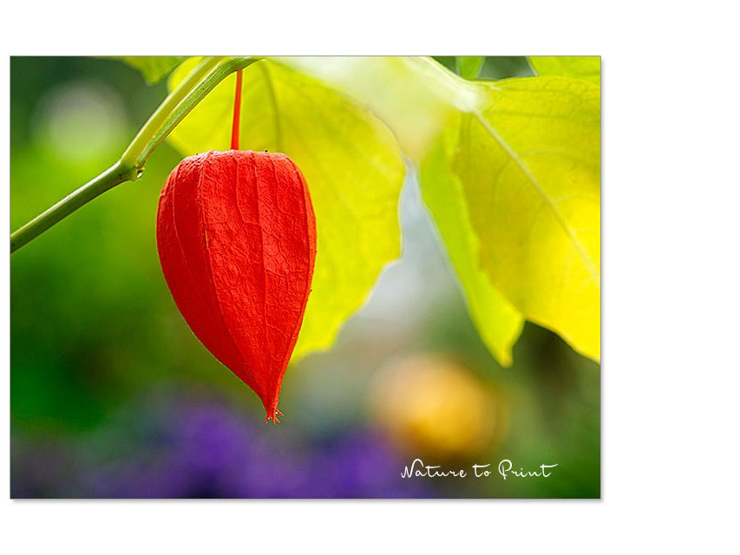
1. Length of the red physalis husk near [240, 259] (longest side)?
5.3 cm
2. Find the distance between the large yellow leaf near [501, 185] and the red physalis husk near [240, 259].
6.6 cm
3. Please work out how wide the red physalis husk near [240, 259] is.
3.0 cm
